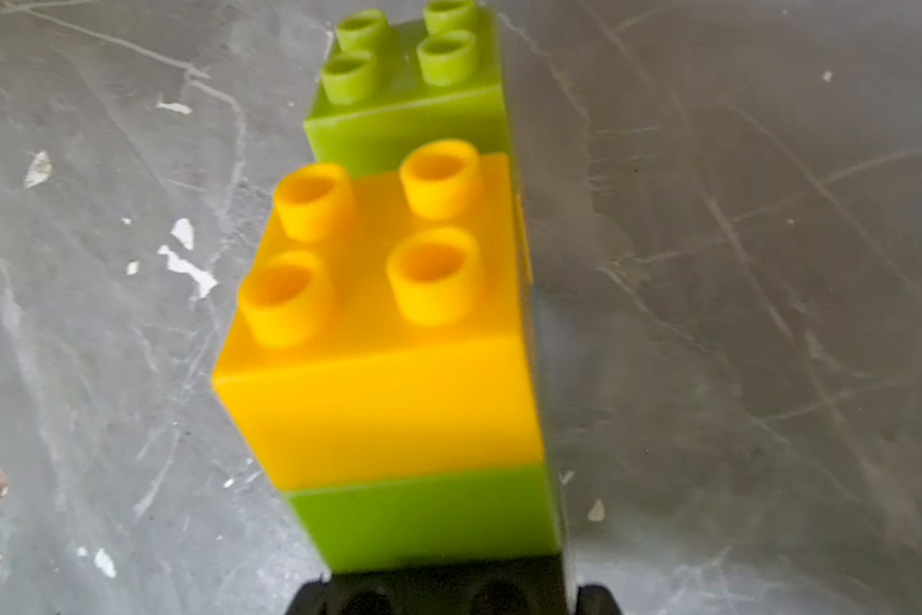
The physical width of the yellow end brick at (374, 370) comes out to 3.3 cm.
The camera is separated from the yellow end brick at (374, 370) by 6.7 cm.
